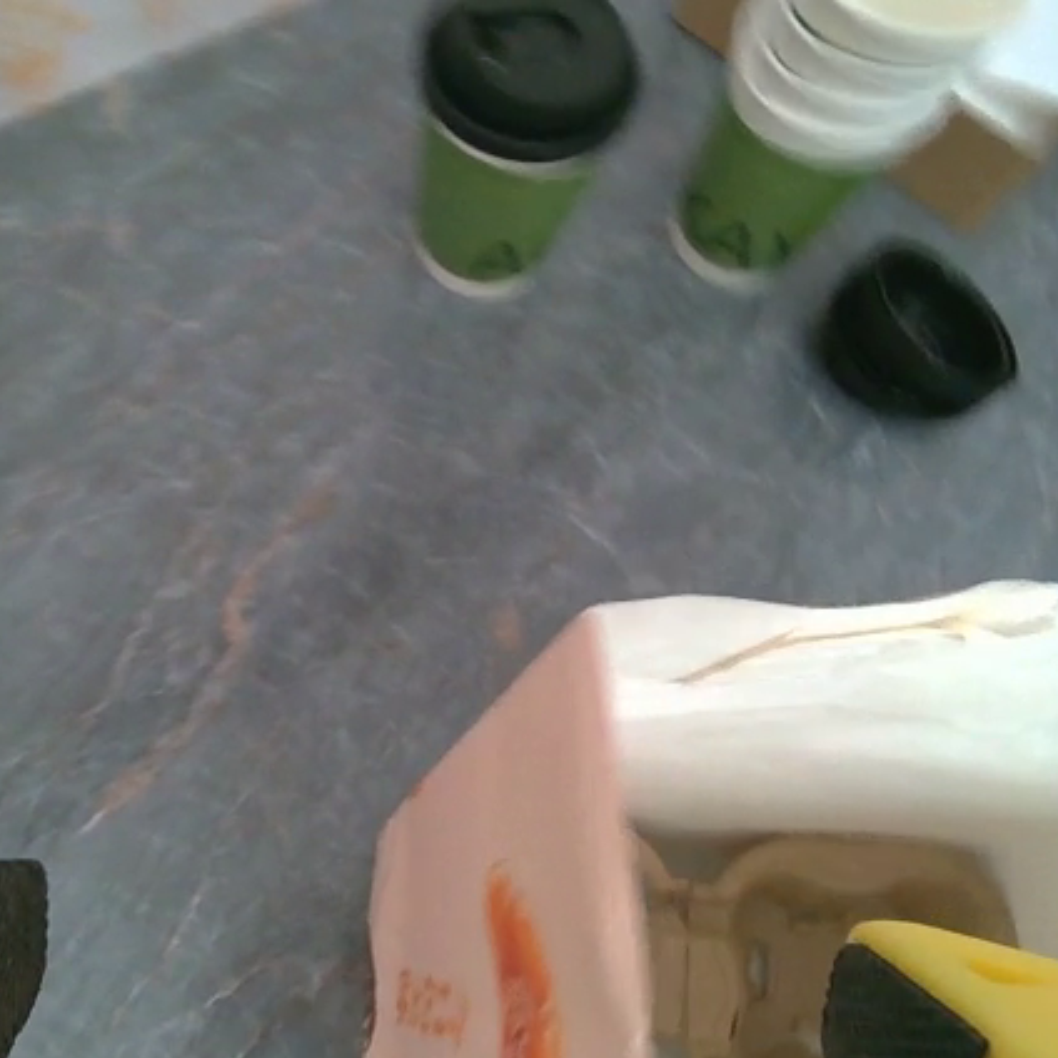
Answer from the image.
> One statement says the loose black lid is right of the image centre; another says it is left. Which should be rejected, the second or the first?
the second
> Putting the loose black lid and the cardboard cup carrier in a lunchbox without changing their sideways order in the image, on which side does the cardboard cup carrier end up: right or left?
left
> Which way, right or left, would the cardboard cup carrier travel in the picture if someone kicked it straight away from the takeout coffee?
right
